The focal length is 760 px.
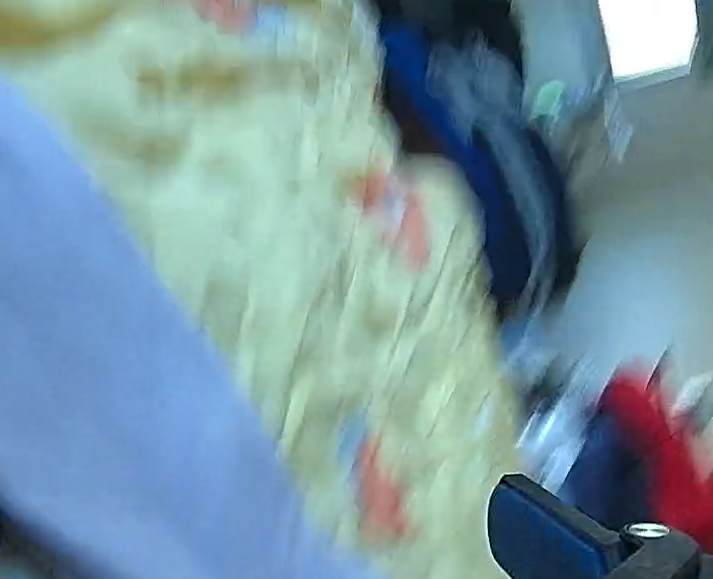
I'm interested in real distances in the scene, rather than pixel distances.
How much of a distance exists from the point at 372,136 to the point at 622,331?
7.475ft

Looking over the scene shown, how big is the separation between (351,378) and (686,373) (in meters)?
2.37

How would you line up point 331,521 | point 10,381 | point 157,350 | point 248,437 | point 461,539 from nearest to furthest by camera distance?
1. point 10,381
2. point 157,350
3. point 248,437
4. point 331,521
5. point 461,539

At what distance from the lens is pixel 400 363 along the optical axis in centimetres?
41.2

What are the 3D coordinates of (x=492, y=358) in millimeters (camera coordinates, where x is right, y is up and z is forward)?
(126, -63, 695)

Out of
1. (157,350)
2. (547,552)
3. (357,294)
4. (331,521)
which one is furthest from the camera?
(357,294)

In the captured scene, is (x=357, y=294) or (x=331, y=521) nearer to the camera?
(x=331, y=521)

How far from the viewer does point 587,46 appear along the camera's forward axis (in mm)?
2256

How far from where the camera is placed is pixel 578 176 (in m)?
2.24

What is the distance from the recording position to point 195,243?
23.7 centimetres

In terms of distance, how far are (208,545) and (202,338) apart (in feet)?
0.20

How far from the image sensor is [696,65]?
2.33 m

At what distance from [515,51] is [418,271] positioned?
611 mm

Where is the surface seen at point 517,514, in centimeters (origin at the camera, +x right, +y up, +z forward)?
(3.0, -4.0, 13.2)

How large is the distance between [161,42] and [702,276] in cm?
265.1

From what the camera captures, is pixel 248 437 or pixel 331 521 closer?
pixel 248 437

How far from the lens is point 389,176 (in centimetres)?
47.2

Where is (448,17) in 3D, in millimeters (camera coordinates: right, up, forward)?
(105, 291, 781)

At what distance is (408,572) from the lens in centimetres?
35.5

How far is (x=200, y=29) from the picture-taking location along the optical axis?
11.87 inches

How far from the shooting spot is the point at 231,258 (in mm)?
255

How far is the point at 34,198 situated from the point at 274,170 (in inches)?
6.08
